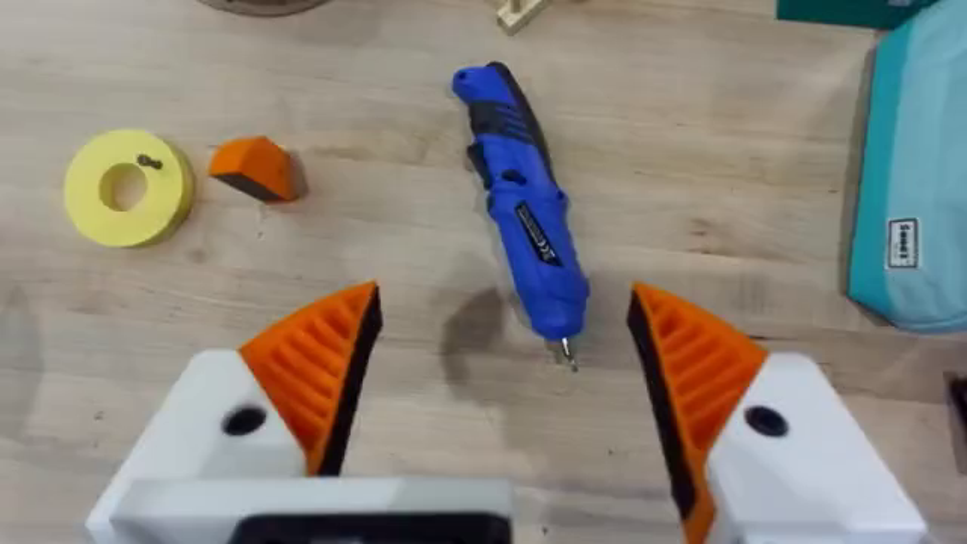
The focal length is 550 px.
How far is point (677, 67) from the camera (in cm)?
42.5
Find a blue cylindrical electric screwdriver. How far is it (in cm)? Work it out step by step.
Position in the image: (508, 150)
Opposite edges: (477, 67), (574, 334)
Apparent span = sqrt((574 - 477)**2 + (334 - 67)**2) = 284 px
True span ~ 19.8 cm
Distance from the camera = focal length * true span / apparent span = 550 * 19.8 / 284 = 38.3 cm
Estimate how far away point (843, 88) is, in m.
0.420
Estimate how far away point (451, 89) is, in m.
0.426
